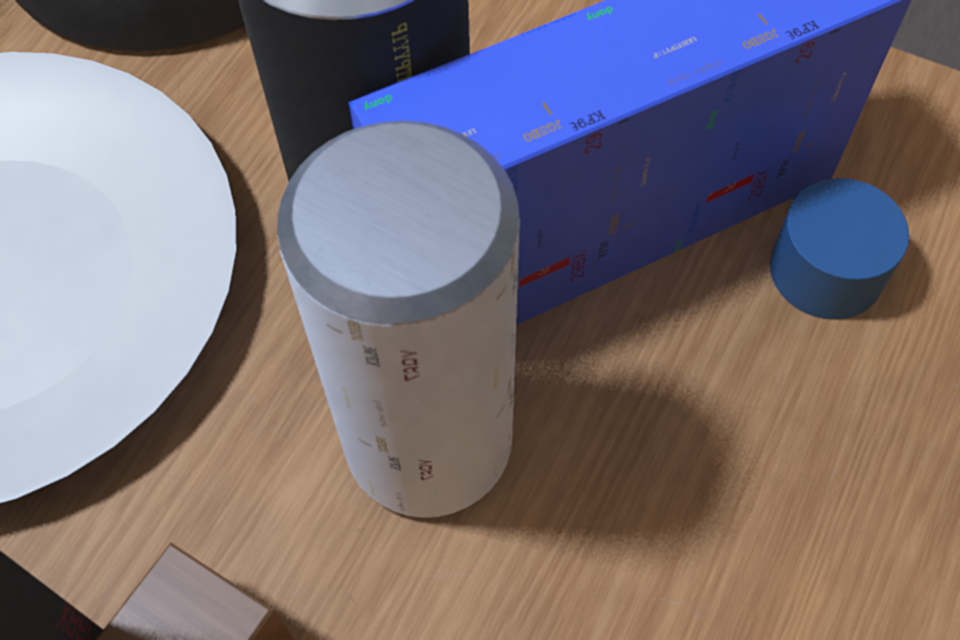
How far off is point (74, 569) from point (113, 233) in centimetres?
11.9

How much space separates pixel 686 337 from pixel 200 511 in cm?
16.7

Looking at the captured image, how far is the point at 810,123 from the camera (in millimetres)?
362

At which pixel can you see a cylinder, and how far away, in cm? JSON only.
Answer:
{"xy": [838, 248], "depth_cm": 36.2}

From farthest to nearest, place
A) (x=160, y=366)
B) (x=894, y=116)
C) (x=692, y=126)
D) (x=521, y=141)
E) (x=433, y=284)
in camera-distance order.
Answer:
(x=894, y=116) > (x=160, y=366) > (x=692, y=126) > (x=521, y=141) > (x=433, y=284)

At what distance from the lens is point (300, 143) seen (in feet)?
1.143

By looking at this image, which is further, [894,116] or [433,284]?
[894,116]

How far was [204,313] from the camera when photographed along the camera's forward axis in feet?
1.198

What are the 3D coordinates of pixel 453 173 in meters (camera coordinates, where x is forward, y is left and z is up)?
(0.248, 0.006, 0.032)

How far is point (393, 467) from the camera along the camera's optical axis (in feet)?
1.018

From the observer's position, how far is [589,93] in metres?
0.309

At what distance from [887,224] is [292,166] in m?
0.194

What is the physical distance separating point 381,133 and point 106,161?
0.190 meters

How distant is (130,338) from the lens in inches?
14.60

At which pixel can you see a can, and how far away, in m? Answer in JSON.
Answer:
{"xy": [409, 307], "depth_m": 0.234}

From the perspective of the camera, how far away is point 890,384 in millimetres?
369

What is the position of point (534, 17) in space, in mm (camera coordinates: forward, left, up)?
(447, -22, 120)

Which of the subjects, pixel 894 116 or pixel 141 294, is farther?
pixel 894 116

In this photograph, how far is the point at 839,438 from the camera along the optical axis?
1.183ft
